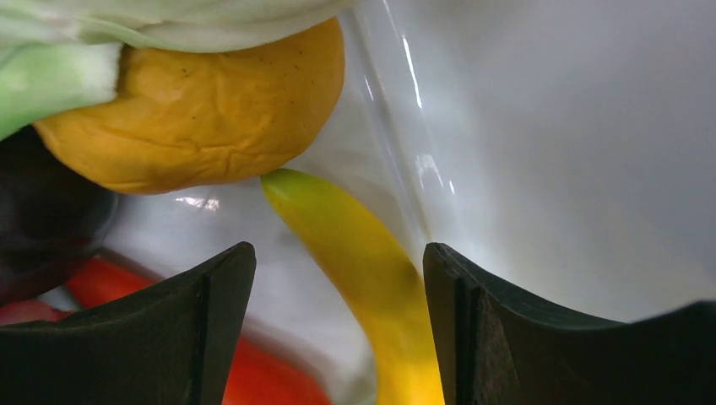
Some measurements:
Q1. Compare the depth of the spot at pixel (267, 266) and the spot at pixel (460, 62); which is closer to the camera?
A: the spot at pixel (267, 266)
B: the spot at pixel (460, 62)
A1. B

Q2. Estimate the camera's range to the spot at pixel (34, 158).
A: 2 in
B: 1 in
C: 3 in
D: 4 in
A2. D

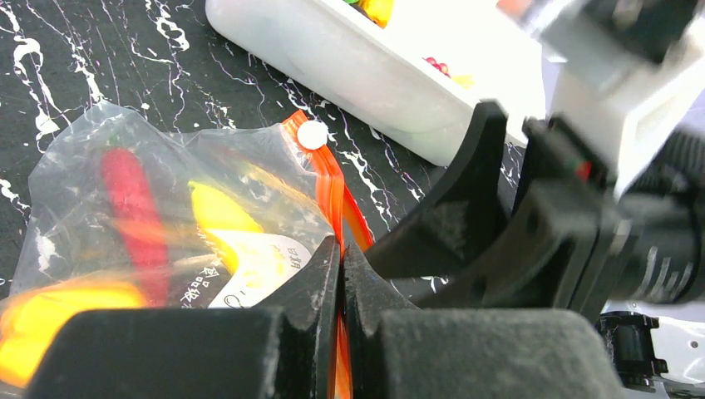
Q3. Compare the depth of the spot at pixel (44, 40) and the spot at pixel (654, 356); which is closer to the camera?
A: the spot at pixel (654, 356)
B: the spot at pixel (44, 40)
A3. B

Q4. Estimate the camera's range to the spot at pixel (60, 105).
A: 12 in
B: 6 in
A4. A

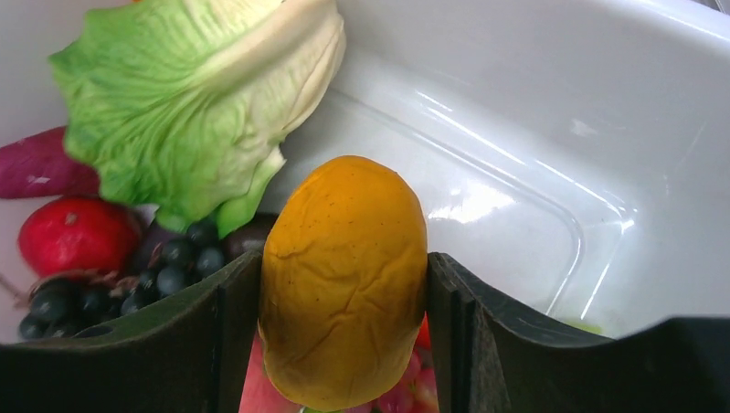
Q5. Compare the depth of the spot at pixel (381, 297) and the spot at pixel (582, 263); which is closer to the camera?
A: the spot at pixel (381, 297)
B: the spot at pixel (582, 263)
A5. A

Q6. Estimate the camera's range to the spot at pixel (166, 143).
A: 9 in
B: 14 in
A6. A

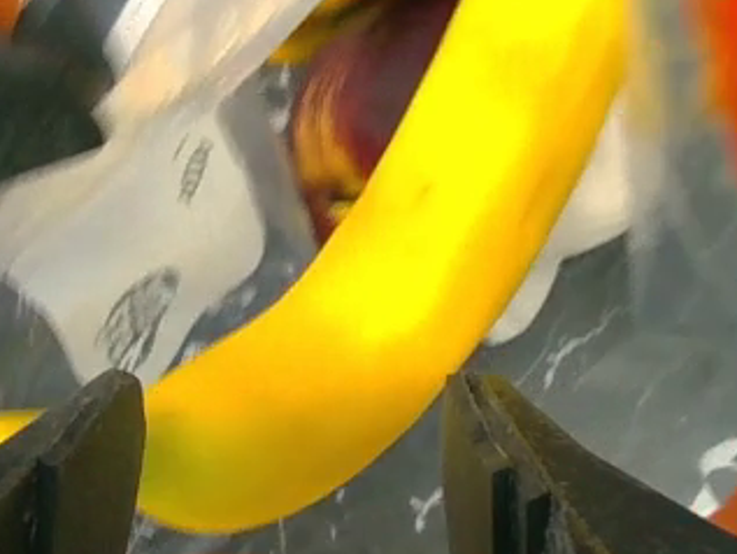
Q7. Compare the depth of the spot at pixel (596, 534) and the spot at pixel (510, 70); which is closer to the camera?
A: the spot at pixel (596, 534)
B: the spot at pixel (510, 70)
A7. A

Q8. Estimate the camera's range to the spot at pixel (8, 64).
A: 3 in
B: 4 in
A8. B

